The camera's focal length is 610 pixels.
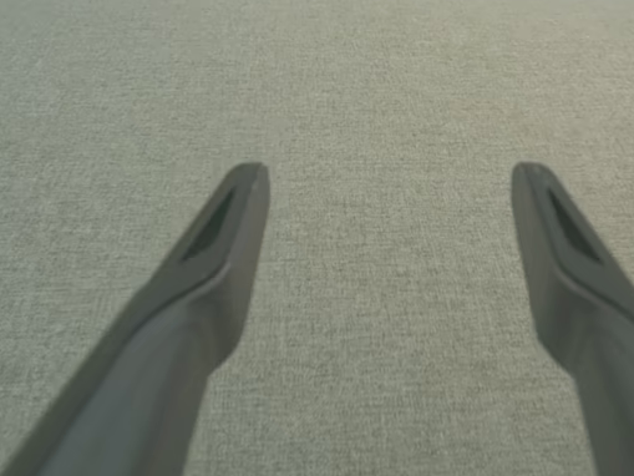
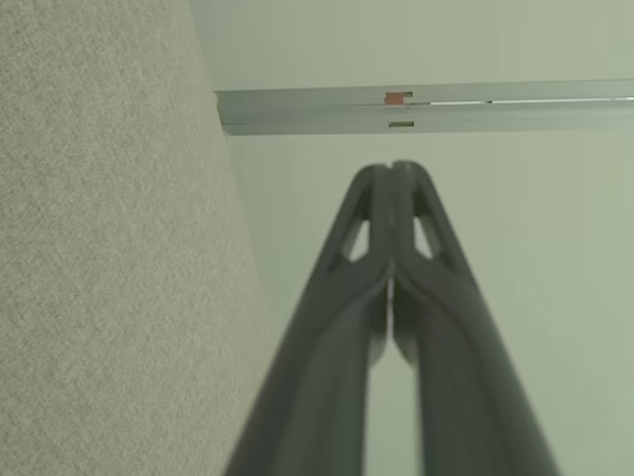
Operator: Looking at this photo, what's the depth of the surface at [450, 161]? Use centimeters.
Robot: around 80.2 centimetres
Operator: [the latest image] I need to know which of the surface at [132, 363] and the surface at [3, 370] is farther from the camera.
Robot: the surface at [132, 363]
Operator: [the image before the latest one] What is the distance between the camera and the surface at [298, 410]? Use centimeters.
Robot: around 19.7 centimetres
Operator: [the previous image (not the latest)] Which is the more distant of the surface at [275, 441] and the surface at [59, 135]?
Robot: the surface at [59, 135]
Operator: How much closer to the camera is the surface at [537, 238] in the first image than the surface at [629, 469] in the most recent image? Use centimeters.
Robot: 105.7 centimetres
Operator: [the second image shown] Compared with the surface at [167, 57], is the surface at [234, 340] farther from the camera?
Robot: yes
